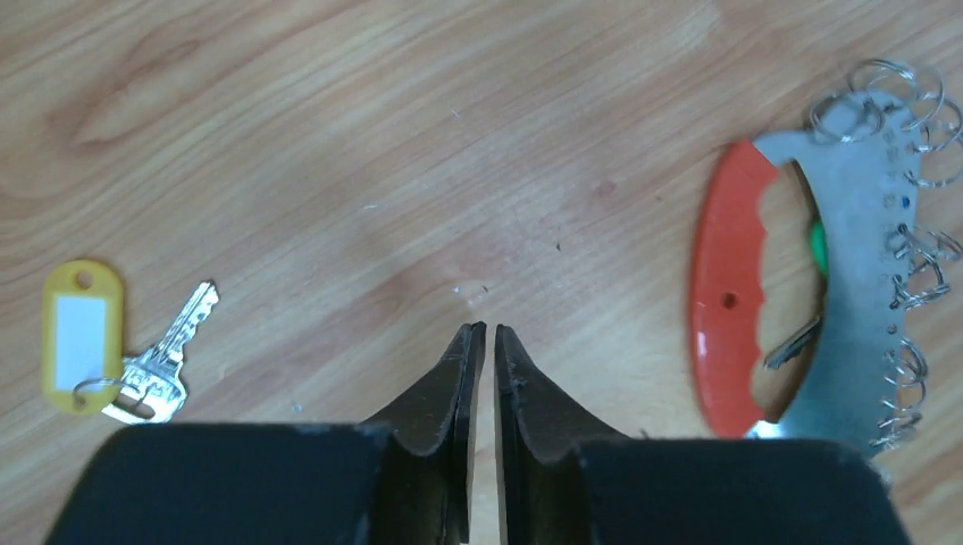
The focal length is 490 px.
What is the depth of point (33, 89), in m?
0.142
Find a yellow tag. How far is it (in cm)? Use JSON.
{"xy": [82, 288], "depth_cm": 15.1}
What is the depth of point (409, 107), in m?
0.161
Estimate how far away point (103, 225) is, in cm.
15.1
